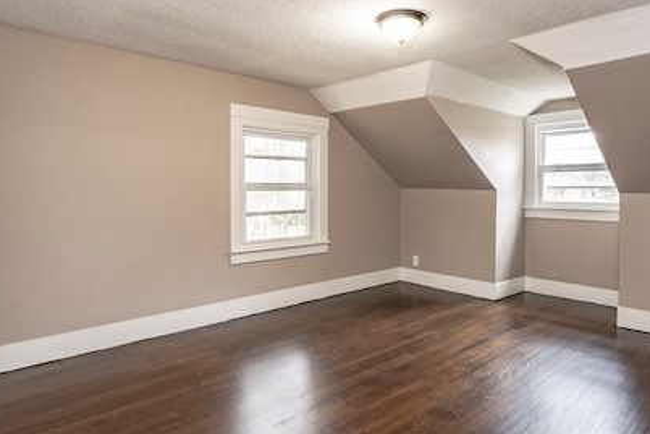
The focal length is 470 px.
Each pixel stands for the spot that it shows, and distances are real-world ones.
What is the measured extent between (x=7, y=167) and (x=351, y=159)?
133 inches

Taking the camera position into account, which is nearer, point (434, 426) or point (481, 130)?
point (434, 426)

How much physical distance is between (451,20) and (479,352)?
243 centimetres

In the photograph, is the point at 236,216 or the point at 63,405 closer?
the point at 63,405

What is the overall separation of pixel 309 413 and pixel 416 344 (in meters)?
1.39

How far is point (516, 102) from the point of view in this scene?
16.5 ft

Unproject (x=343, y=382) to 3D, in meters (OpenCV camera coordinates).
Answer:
(0.13, 1.08, 3.08)

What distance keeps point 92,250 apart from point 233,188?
1305 mm

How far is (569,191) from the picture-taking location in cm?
515

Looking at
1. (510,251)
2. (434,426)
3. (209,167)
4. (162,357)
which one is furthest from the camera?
(510,251)

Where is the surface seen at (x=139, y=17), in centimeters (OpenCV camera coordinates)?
(-119, -130, 304)

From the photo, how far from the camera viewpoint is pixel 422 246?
19.5ft

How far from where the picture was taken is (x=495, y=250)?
5113mm

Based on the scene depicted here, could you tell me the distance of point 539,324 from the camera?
4240 mm

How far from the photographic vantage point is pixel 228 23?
123 inches

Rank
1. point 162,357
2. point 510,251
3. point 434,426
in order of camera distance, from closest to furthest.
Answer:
point 434,426 < point 162,357 < point 510,251

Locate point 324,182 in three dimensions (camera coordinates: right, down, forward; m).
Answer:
(0.00, -0.39, 5.23)

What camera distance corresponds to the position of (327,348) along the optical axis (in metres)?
3.70

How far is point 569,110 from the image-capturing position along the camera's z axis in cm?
499

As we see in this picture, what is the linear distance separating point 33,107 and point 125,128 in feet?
2.07

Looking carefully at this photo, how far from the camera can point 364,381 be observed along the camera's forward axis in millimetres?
3093

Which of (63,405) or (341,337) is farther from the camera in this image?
(341,337)

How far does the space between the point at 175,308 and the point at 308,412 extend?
6.30 feet
